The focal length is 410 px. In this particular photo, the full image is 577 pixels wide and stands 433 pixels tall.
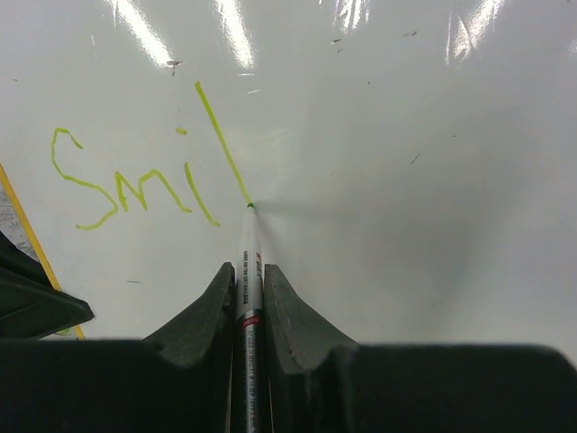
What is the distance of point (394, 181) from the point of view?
18.1cm

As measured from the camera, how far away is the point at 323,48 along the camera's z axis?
0.160 m

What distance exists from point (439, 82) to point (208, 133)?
100 millimetres

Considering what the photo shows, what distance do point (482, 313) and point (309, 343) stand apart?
161 mm

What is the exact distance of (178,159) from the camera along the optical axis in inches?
7.83

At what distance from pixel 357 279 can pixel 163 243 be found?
11.1 cm

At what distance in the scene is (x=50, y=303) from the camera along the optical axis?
0.874 ft

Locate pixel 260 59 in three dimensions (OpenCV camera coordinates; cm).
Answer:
(-1.2, -6.5, 16.7)

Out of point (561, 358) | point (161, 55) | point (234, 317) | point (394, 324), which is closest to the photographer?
point (561, 358)

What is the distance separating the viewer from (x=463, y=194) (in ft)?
0.583

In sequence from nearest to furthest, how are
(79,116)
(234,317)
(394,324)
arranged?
(234,317) < (79,116) < (394,324)

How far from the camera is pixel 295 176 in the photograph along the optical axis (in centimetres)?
19.0

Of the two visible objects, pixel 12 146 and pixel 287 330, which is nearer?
pixel 287 330

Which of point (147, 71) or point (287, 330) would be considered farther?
point (147, 71)

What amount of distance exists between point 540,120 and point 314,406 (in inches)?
6.04

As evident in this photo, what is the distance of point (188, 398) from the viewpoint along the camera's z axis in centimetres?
4.7

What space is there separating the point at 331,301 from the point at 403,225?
61 mm

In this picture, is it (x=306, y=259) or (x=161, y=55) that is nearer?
(x=161, y=55)

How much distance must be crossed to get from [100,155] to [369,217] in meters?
0.143

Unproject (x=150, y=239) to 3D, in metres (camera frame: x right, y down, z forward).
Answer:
(-0.081, 0.014, 0.230)

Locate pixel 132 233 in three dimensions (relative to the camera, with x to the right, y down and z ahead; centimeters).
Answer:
(-9.2, 1.0, 23.1)

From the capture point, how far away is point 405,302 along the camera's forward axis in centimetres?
21.4

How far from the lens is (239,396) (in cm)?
9.4
